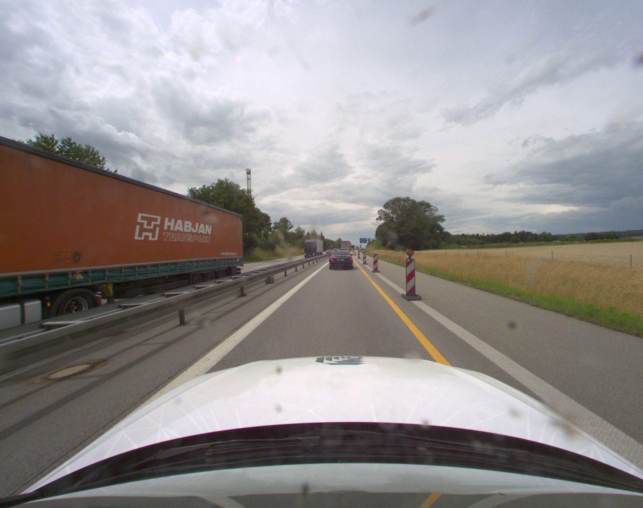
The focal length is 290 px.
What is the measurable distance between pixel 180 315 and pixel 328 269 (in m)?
14.4

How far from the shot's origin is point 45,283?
6.50 meters

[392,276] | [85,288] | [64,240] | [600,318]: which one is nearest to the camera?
[600,318]

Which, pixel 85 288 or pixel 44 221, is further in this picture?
pixel 85 288

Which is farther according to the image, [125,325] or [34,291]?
[34,291]

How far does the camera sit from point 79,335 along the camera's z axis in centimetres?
391

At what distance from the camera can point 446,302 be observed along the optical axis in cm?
785

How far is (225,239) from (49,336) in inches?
503

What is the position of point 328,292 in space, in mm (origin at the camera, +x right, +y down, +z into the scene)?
(278, 1351, 10295)

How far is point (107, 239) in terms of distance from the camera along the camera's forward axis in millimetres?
8143

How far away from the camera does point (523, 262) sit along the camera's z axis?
753 inches

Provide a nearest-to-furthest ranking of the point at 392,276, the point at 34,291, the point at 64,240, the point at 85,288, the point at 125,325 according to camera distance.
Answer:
the point at 125,325, the point at 34,291, the point at 64,240, the point at 85,288, the point at 392,276

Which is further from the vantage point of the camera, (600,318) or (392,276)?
(392,276)

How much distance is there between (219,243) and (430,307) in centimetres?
1135

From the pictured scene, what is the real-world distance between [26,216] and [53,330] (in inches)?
140

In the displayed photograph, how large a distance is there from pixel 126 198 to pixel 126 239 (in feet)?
3.95

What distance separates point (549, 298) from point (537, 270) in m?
11.2

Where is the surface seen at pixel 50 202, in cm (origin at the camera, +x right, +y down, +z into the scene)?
(-592, -112, 662)

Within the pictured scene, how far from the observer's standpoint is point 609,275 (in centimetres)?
1257

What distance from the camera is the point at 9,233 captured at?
19.3ft

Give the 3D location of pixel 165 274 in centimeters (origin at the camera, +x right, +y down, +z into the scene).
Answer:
(-555, 70, 1063)

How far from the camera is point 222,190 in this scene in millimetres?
47635

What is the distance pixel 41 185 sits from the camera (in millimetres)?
6437
